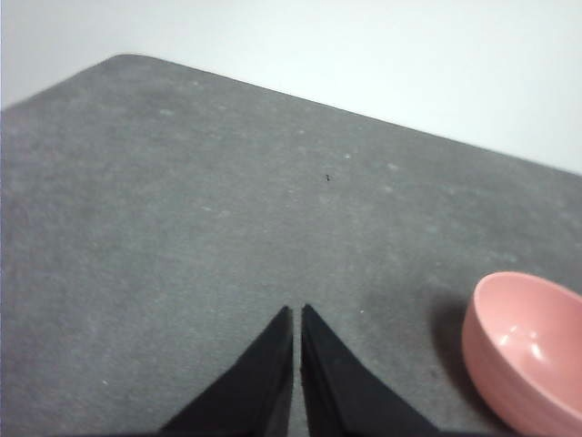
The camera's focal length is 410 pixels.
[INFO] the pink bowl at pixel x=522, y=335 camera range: 30.5 centimeters.
